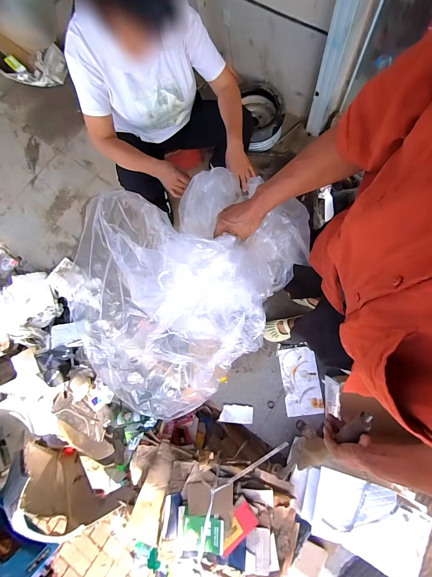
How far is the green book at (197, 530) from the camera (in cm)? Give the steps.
Opposite edges: (212, 516), (212, 555)
True size ≈ 12.9 cm
Apparent size = 555 - 516 = 39 px
Focal length ≈ 270 px
Depth = focal length * true size / apparent size = 270 * 12.9 / 39 = 89.3 cm
